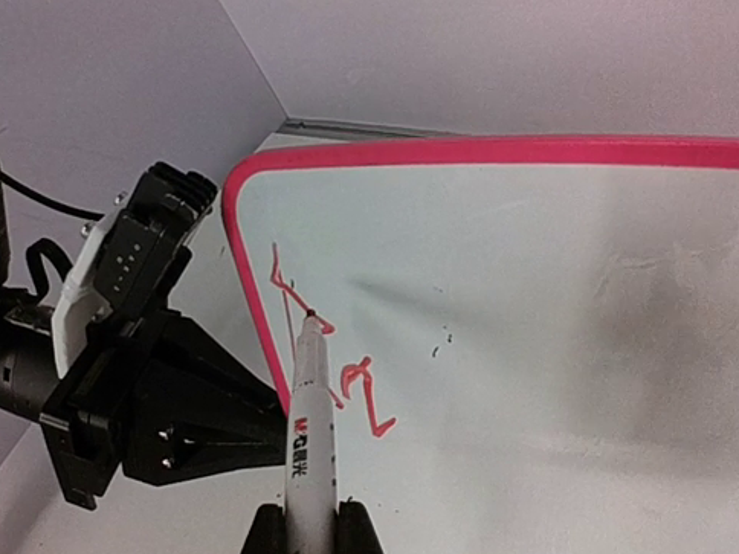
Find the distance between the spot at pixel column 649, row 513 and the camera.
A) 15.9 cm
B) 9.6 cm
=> A
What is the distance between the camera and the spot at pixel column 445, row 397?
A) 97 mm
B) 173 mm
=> B
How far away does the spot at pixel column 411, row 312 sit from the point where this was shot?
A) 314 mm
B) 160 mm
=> B
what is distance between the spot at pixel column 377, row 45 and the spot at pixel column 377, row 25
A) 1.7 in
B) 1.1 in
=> B
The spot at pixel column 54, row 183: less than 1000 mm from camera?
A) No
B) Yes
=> B
